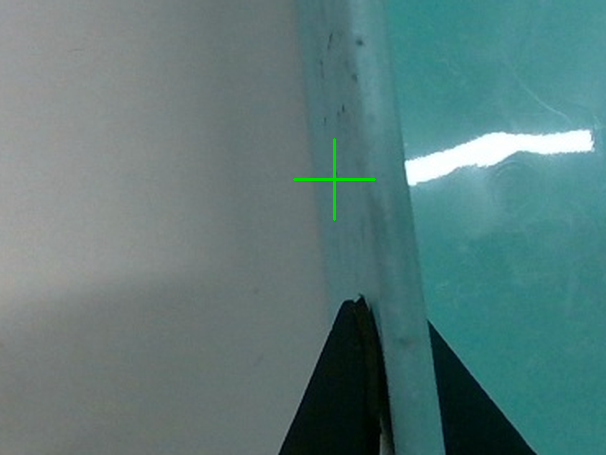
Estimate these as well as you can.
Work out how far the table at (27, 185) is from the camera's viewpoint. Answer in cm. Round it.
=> The table at (27, 185) sits about 15 cm away.
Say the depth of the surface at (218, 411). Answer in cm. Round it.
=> The camera is 15 cm from the surface at (218, 411).
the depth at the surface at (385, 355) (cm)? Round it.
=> Its depth is about 8 cm.
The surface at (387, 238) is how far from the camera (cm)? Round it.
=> It's 8 cm away.
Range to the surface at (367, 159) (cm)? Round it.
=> Depth: 7 cm.
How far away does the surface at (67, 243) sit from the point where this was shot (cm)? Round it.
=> Around 15 cm.
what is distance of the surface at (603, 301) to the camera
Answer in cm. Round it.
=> The camera is 17 cm from the surface at (603, 301).
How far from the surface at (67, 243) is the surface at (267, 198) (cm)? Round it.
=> Somewhere around 5 cm.
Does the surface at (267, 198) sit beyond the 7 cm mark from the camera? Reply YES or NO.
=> YES
